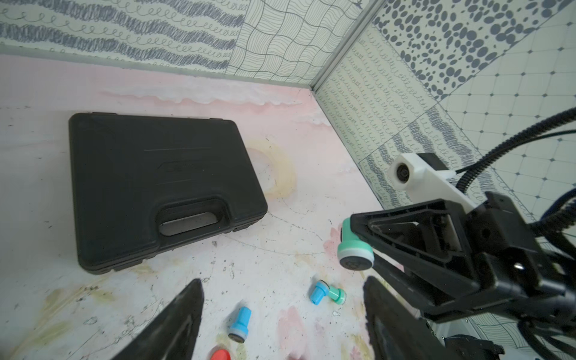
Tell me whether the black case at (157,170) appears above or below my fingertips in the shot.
above
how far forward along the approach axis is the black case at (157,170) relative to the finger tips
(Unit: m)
0.182 metres
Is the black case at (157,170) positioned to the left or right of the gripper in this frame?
left
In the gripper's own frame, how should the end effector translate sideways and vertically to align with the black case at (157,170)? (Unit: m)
0.170 metres to the left, 0.029 metres down
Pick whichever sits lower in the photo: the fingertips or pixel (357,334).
pixel (357,334)
